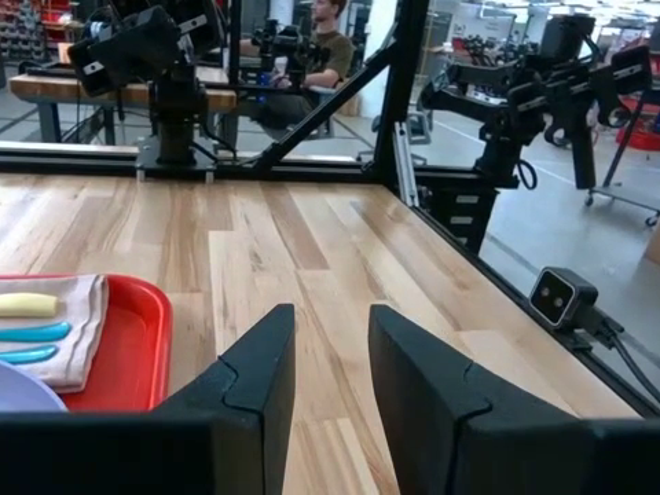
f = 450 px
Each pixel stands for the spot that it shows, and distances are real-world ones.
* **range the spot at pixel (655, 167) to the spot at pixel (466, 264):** 4.923 m.
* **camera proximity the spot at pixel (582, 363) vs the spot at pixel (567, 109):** The spot at pixel (582, 363).
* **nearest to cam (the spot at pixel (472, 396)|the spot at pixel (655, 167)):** The spot at pixel (472, 396).
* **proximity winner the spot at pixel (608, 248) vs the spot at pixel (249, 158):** The spot at pixel (249, 158).
